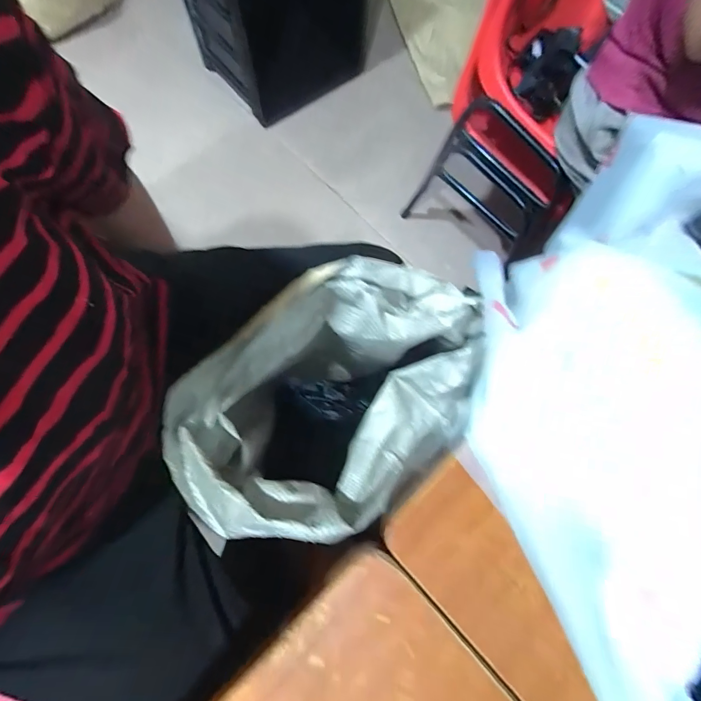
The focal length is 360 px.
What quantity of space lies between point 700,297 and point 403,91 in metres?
1.130

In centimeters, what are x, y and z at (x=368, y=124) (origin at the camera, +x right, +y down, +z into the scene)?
(5.5, -71.6, 113.7)

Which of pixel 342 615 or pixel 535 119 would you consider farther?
pixel 535 119

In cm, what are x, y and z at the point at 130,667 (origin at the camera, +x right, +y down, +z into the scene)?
(-19.4, 28.0, 31.8)

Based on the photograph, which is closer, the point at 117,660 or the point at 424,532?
the point at 424,532

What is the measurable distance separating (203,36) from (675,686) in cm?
150.5

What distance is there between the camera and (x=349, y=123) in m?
1.144

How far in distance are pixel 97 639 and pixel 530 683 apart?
36.1 centimetres

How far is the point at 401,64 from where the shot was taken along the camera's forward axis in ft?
3.804

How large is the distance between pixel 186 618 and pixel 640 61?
2.752 feet

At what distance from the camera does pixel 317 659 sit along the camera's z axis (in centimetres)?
24.9

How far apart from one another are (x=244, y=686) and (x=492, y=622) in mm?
178

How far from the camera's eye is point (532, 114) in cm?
63.9

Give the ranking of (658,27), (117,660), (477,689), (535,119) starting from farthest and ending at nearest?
(535,119)
(658,27)
(117,660)
(477,689)

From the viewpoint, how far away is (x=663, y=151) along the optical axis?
0.332 meters

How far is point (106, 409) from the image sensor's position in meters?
0.237

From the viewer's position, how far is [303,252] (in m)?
0.464

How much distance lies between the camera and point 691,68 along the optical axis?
0.429 metres

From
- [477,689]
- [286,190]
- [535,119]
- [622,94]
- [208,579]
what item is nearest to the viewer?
[477,689]

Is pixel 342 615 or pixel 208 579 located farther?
pixel 208 579

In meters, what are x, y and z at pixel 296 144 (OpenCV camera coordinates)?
(-0.166, -0.634, 1.106)

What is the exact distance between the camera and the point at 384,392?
0.441 m
